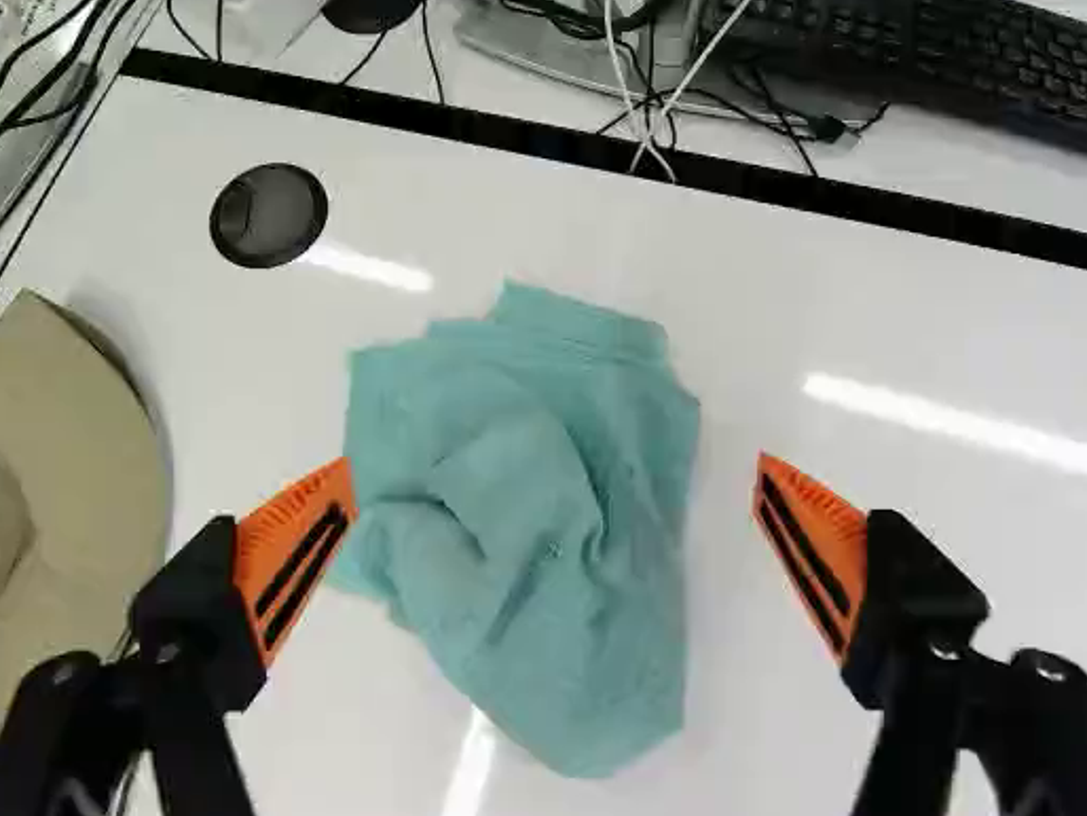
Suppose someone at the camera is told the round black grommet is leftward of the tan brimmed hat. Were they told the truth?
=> No
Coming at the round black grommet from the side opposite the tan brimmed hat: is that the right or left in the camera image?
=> Right
